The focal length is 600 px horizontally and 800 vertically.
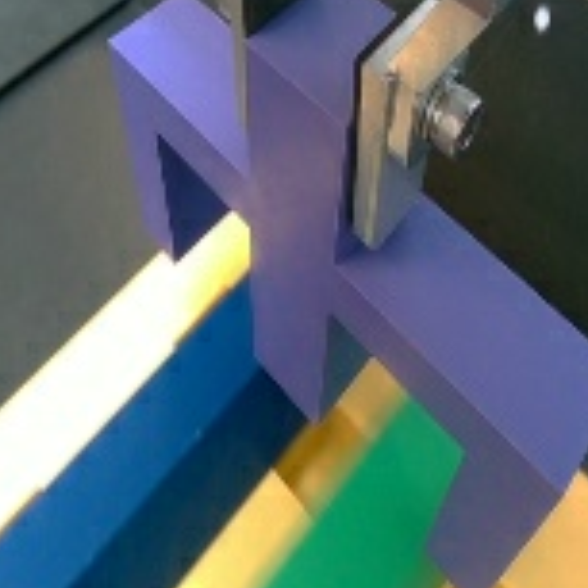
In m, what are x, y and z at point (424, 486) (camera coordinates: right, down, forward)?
(0.043, 0.048, 0.199)

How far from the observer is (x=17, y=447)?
9.80 inches

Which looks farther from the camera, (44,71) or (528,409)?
(44,71)

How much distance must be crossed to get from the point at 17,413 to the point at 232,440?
0.104 meters

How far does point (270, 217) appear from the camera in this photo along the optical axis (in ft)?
0.514

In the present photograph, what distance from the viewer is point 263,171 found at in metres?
0.150

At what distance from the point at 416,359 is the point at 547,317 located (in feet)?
0.106

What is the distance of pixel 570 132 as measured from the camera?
0.262 metres

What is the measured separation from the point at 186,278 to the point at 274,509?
97 millimetres

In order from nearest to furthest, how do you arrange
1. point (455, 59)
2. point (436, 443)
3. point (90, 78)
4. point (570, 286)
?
1. point (455, 59)
2. point (436, 443)
3. point (570, 286)
4. point (90, 78)

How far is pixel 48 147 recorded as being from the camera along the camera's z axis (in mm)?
411

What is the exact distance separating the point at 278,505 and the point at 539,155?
16.9 centimetres

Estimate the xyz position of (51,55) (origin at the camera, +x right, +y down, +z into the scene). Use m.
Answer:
(-0.186, -0.138, 0.456)

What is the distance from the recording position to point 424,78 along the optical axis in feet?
0.350

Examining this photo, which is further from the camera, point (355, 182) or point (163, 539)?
point (163, 539)

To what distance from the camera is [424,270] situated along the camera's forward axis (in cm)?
14.6

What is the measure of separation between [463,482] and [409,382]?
0.024m

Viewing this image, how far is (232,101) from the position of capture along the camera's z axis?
0.562 ft

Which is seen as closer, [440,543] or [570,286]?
[440,543]

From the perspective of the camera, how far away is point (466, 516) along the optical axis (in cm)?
15.5

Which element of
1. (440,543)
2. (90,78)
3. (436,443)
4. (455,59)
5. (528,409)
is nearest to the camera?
(455,59)

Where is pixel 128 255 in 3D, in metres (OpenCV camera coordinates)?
(-0.100, -0.017, 0.361)

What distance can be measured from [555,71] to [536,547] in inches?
5.89
